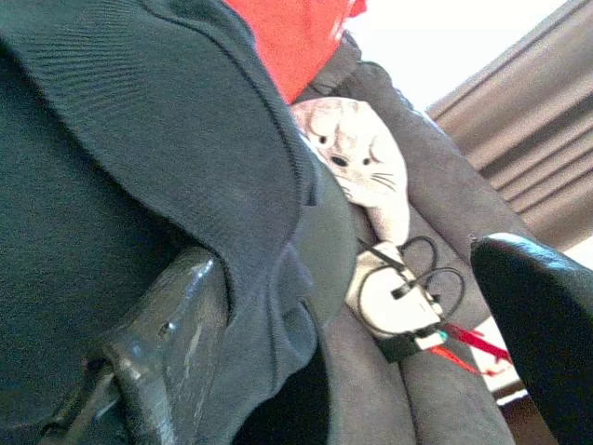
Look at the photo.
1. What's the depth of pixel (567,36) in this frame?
It's about 1.067 m away.
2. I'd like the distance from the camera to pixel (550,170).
Its depth is about 1.195 m.
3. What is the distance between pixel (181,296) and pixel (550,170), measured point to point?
They're about 1.408 m apart.
